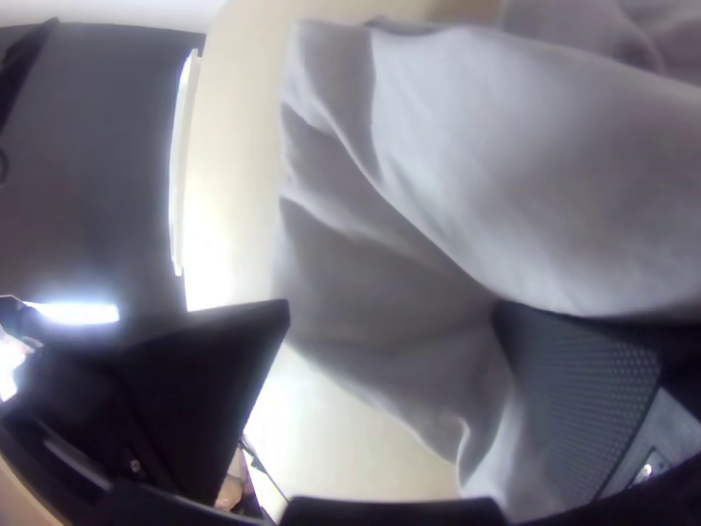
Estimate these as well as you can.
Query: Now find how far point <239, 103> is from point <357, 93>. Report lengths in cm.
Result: Point <239, 103> lies at a distance from point <357, 93> of about 26.4 cm.
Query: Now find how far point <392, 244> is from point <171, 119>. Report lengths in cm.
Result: Point <392, 244> lies at a distance from point <171, 119> of about 149.3 cm.
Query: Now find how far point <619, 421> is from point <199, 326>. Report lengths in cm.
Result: Point <619, 421> lies at a distance from point <199, 326> of about 8.9 cm.
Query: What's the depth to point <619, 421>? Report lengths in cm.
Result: The camera sees point <619, 421> at a depth of 4.3 cm.
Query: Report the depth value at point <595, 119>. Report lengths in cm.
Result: Judging by eye, point <595, 119> is 6.1 cm from the camera.
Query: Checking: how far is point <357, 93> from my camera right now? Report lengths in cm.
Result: Point <357, 93> lies at roughly 11.6 cm from the camera.
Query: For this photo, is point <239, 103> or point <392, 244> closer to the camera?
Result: Between point <239, 103> and point <392, 244>, the lens is nearest to point <392, 244>.
